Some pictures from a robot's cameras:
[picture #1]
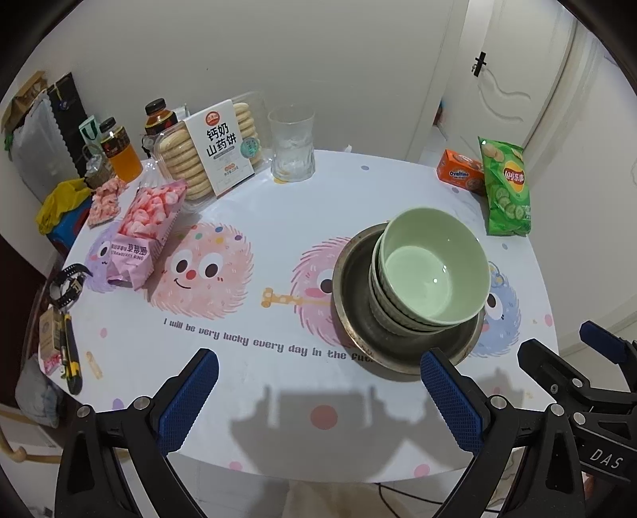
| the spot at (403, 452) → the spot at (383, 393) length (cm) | 7.9 |
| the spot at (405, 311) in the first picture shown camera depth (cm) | 18.5 |
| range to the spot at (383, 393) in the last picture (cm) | 24.6 |
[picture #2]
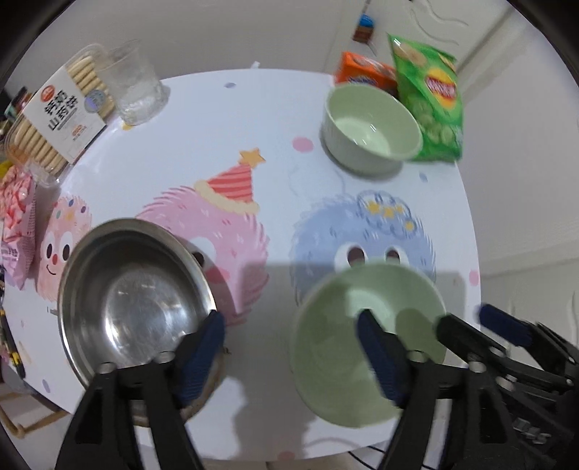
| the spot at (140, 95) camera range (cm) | 18.0 |
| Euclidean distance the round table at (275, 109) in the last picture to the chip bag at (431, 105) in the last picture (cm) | 19.5 |
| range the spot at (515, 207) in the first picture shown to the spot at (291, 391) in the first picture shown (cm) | 45.3 |
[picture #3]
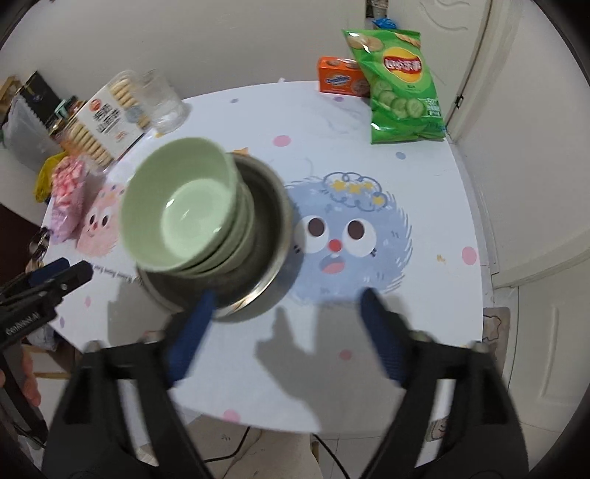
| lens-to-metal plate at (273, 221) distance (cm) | 22.0 |
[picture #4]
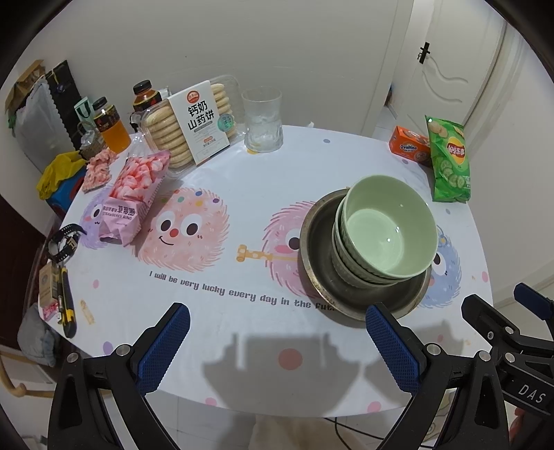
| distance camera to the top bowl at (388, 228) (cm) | 23.2 |
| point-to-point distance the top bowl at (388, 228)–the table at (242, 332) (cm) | 21.7 |
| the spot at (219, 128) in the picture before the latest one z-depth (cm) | 32.9 |
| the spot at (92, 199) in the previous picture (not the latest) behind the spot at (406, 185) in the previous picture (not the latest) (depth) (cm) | 8.3 |
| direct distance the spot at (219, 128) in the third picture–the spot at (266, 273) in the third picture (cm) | 26.8 |
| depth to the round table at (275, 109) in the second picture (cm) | 23.9 |
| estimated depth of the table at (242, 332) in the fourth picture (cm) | 24.4 |
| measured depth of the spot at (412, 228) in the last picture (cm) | 21.5 |
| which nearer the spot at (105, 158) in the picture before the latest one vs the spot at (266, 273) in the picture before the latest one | spot at (266, 273) in the picture before the latest one |
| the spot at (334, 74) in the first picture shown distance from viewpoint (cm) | 66.8 |
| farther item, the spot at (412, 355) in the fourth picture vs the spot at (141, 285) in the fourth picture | spot at (141, 285) in the fourth picture |
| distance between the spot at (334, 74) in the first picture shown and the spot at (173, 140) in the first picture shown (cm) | 73.1 |
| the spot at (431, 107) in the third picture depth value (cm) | 22.2 |
